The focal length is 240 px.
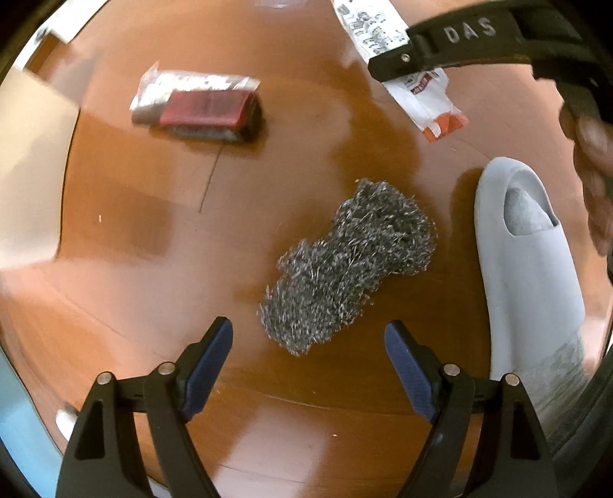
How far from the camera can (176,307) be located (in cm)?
17.5

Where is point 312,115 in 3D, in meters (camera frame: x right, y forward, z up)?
(0.007, 0.167, 0.117)

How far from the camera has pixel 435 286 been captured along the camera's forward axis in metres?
0.17

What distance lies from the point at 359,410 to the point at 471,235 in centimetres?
18.8

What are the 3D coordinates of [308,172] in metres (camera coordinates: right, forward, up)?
(0.003, 0.170, 0.065)

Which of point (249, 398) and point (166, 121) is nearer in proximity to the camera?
point (166, 121)

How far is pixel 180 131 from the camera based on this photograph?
0.504 feet

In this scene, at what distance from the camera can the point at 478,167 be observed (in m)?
0.17

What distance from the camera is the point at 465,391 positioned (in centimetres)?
5.4

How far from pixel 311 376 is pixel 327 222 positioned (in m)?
0.12

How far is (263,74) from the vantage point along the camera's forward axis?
16.4cm

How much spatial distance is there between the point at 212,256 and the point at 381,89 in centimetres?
20.5

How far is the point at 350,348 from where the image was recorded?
6.92 inches

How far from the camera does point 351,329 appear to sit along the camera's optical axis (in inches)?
6.87

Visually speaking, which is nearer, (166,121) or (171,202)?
(166,121)

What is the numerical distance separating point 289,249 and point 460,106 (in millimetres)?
226

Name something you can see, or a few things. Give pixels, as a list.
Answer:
- clear crinkled wrapper [199,107]
